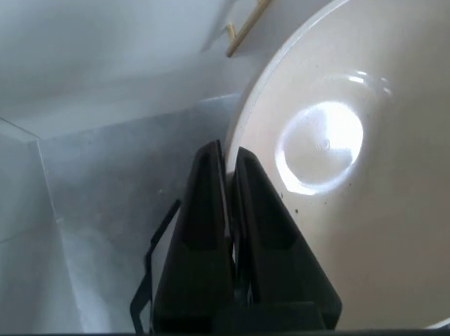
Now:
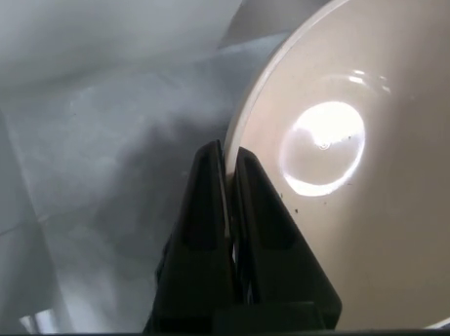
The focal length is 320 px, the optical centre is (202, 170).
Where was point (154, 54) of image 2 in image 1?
[153, 109]
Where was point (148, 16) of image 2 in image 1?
[154, 95]
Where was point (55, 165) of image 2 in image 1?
[71, 180]
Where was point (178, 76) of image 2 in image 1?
[168, 117]
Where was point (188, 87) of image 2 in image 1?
[175, 125]
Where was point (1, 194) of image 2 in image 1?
[34, 200]
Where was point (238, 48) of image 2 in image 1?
[214, 97]
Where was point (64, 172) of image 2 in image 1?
[78, 186]
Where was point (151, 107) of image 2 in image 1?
[147, 139]
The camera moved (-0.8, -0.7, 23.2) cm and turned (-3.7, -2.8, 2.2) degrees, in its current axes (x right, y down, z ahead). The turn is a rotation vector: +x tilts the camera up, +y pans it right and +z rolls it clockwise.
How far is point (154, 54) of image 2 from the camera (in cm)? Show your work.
Match in image 1: (153, 109)
Lens distortion: small
Without the rotation = (153, 109) rotated by (3.7, 2.8, -2.2) degrees = (166, 89)
Parallax in y = 89 - 54 = 35 px
Pixels from centre = 89 - 170 = -81 px
Depth = (focal length * move down - pixels from centre * move ahead) / parallax = (320 * (-0.7) - (-81) * 23.2) / 35 = (-224 - (-1879.2)) / 35 = 1655.2 / 35 = 47.3 cm
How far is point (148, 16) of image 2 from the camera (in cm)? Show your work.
Match in image 1: (154, 95)
Lens distortion: small
Without the rotation = (154, 95) rotated by (3.7, 2.8, -2.2) degrees = (166, 75)
Parallax in y = 75 - 16 = 59 px
Pixels from centre = 75 - 170 = -95 px
Depth = (focal length * move down - pixels from centre * move ahead) / parallax = (320 * (-0.7) - (-95) * 23.2) / 59 = (-224 - (-2204)) / 59 = 1980 / 59 = 33.6 cm
